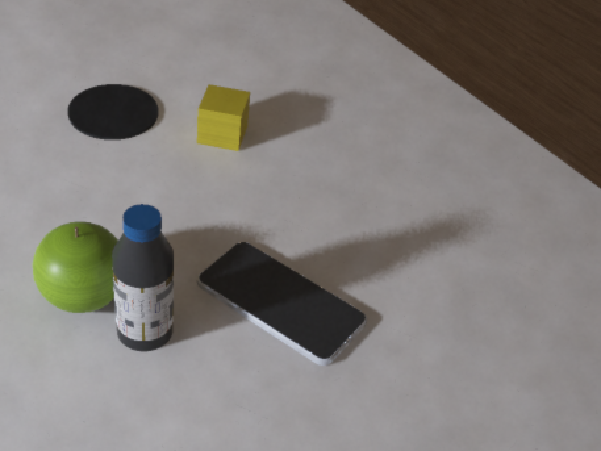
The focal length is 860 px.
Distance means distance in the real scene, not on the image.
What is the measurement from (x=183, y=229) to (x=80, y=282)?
6.39 inches

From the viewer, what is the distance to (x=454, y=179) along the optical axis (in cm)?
96.4

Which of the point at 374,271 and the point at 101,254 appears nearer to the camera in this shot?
the point at 101,254

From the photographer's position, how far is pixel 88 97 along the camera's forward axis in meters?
0.996

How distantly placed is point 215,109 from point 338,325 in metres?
0.291

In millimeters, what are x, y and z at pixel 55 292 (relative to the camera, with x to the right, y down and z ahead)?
(-207, 57, 723)

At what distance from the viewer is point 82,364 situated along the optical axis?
0.726m

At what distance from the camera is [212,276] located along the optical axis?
80.6 centimetres

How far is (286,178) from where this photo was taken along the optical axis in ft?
3.067

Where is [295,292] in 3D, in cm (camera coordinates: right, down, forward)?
(-0.5, 6.2, 80.3)

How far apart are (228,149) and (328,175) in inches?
4.54

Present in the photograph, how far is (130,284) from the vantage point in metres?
0.687

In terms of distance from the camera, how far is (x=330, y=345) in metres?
0.762

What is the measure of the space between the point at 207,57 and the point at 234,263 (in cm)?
37.0

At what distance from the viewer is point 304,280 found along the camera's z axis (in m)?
0.816
